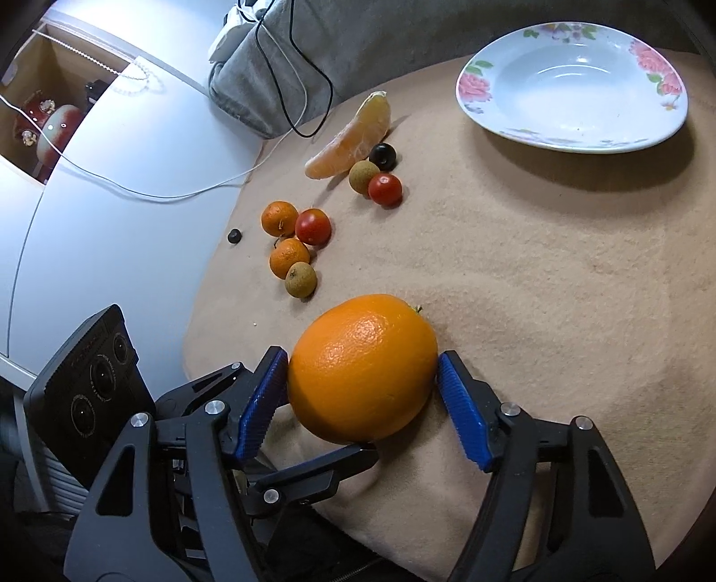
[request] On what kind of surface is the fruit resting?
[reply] A tan cloth-like surface
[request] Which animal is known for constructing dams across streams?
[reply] The beaver is known for constructing dams across streams.
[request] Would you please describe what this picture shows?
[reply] A black gripper with blue pads holds an orange fruit above a tan surface on which there are several small round items, a citrus segment and a floral plate.
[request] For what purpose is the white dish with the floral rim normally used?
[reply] Serving food
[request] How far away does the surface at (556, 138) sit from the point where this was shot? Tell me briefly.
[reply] Close to 4.1in.
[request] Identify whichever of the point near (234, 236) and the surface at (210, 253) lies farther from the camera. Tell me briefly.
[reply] My answer is the surface at (210, 253).
